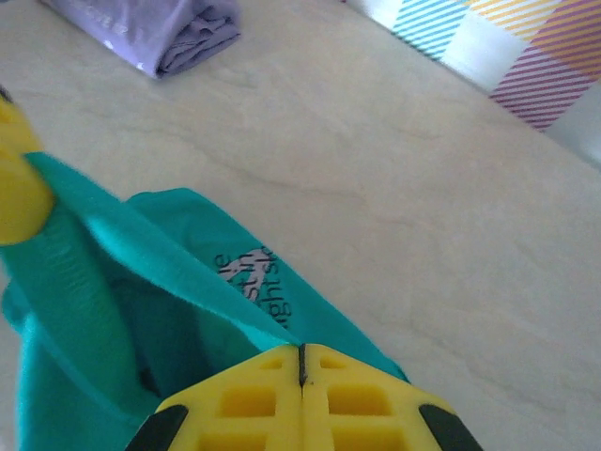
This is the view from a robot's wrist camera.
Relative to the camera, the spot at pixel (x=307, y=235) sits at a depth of 378 millimetres.
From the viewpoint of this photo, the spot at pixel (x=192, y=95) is 446 millimetres away.
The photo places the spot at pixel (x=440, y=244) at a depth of 391 millimetres.
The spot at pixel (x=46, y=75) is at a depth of 434 millimetres.
